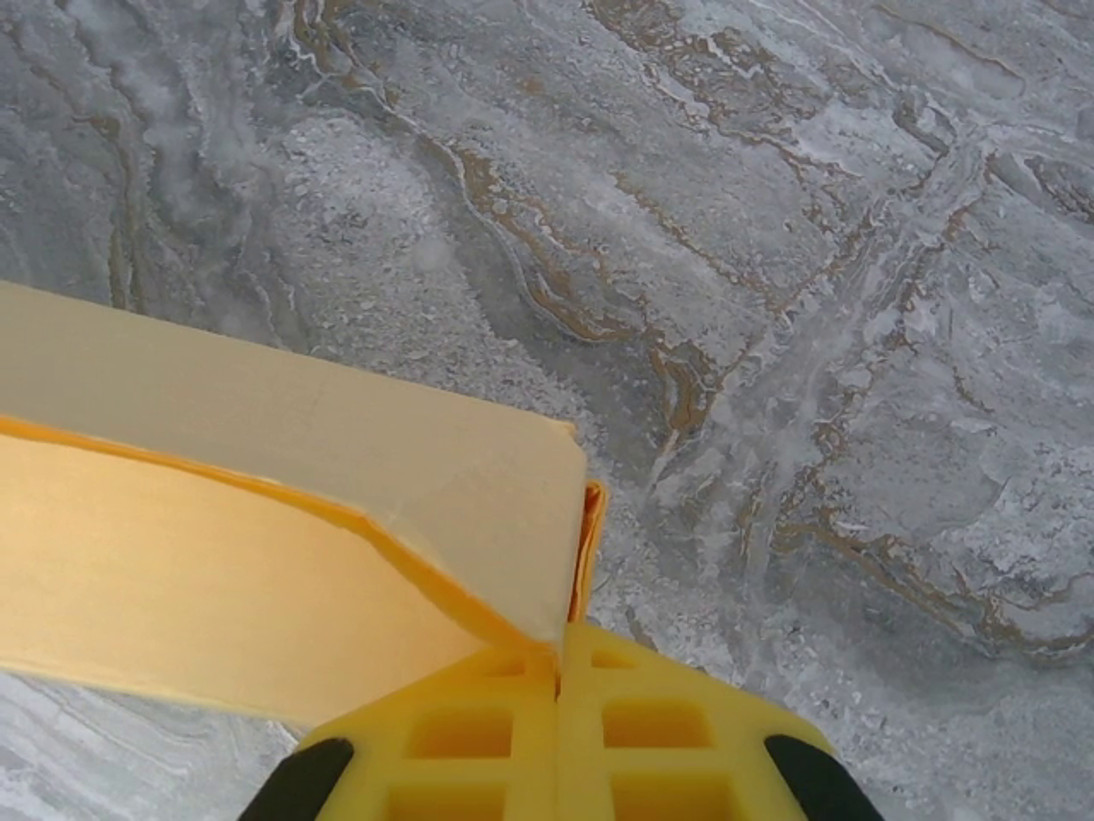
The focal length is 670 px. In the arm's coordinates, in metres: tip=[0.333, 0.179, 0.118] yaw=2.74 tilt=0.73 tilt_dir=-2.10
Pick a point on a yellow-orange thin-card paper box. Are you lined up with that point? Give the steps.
Yellow-orange thin-card paper box: at (248, 529)
Spot straight below the gripper: (517, 633)
Offset right in the image ≈ -0.040 m
Offset up in the image ≈ 0.018 m
Image right, in the arm's axes = (cos(yaw), sin(yaw)) = (cos(2.74), sin(2.74)) = (-0.920, 0.391)
Image up, in the arm's axes = (-sin(yaw), cos(yaw)) = (-0.391, -0.920)
Move = offset right · image right + offset up · image up = -0.040 · (-0.920, 0.391) + 0.018 · (-0.391, -0.920) = (0.030, -0.032) m
Target = tip + move = (0.333, 0.179) + (0.030, -0.032) = (0.363, 0.147) m
Distance to move = √(0.030² + (-0.032)²) = 0.044 m
Lined up (within 0.02 m)? 0.044 ≥ 0.02, so no
